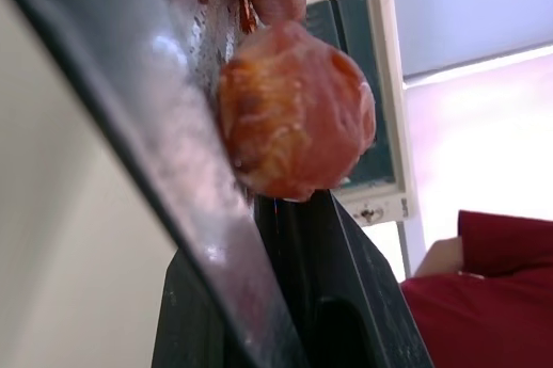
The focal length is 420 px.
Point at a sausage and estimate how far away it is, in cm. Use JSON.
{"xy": [305, 157], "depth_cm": 6.1}
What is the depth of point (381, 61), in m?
0.377
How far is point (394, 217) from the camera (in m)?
0.509
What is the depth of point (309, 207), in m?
0.070
